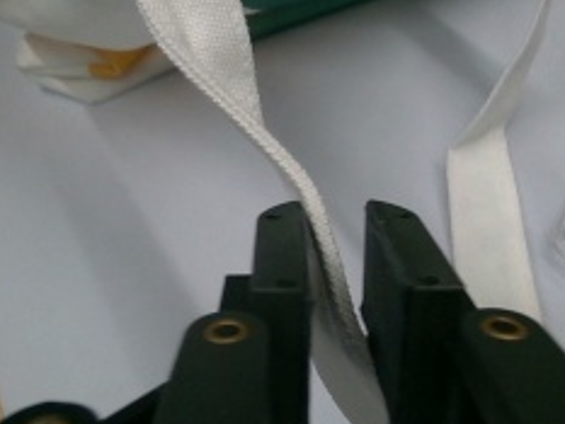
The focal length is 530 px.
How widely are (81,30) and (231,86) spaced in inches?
4.81

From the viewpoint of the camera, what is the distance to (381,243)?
0.088 metres

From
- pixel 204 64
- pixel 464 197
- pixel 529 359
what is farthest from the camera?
pixel 464 197

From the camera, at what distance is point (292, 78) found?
24.0 cm

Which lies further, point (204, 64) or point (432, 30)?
point (432, 30)

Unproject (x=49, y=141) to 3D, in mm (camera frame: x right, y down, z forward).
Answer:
(-105, -32, 238)

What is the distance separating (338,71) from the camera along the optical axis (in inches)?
9.38

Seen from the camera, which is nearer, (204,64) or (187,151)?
(204,64)

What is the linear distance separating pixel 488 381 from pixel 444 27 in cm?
22.0

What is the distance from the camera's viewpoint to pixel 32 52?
9.45 inches

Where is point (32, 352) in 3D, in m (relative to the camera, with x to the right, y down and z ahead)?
(-0.085, 0.048, 0.181)

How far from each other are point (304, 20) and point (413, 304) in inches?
8.38

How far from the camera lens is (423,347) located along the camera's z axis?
75 mm

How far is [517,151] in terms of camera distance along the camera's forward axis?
0.201 metres

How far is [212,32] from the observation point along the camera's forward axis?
0.098m

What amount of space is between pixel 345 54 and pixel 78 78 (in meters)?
0.124

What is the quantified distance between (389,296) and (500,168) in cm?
13.0

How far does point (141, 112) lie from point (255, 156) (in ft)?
0.203

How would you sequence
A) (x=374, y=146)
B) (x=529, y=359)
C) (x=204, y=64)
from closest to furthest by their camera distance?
1. (x=529, y=359)
2. (x=204, y=64)
3. (x=374, y=146)

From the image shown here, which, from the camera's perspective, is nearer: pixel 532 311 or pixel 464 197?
pixel 532 311

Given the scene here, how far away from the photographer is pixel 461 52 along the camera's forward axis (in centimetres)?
23.4

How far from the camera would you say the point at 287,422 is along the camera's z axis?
74mm

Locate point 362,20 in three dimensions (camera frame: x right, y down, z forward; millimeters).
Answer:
(39, -93, 255)
